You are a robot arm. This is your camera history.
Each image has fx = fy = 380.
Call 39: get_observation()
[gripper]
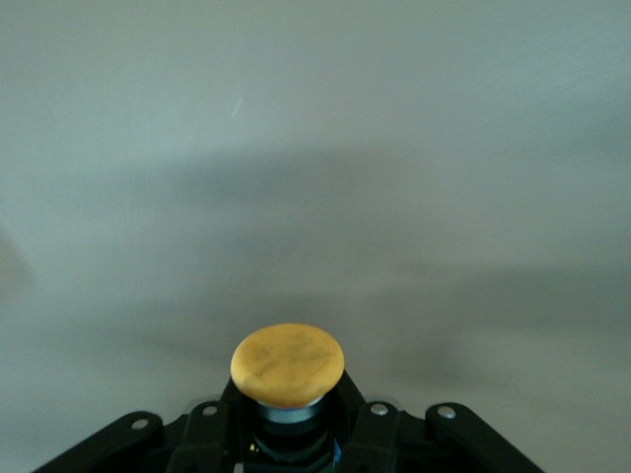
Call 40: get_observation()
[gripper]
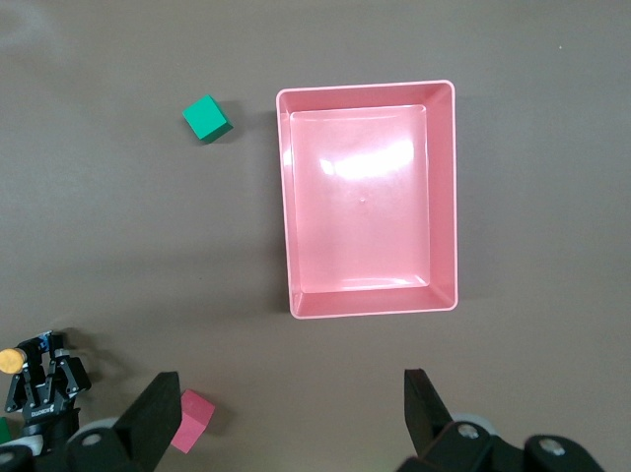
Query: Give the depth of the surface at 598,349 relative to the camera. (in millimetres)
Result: 657 mm
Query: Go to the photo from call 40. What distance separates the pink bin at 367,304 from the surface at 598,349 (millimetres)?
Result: 428 mm
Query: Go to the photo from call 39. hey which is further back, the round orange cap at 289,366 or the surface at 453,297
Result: The surface at 453,297
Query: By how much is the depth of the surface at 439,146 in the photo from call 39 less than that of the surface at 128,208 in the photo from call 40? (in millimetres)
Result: 429 mm
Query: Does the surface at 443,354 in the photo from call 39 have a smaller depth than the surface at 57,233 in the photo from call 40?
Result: Yep
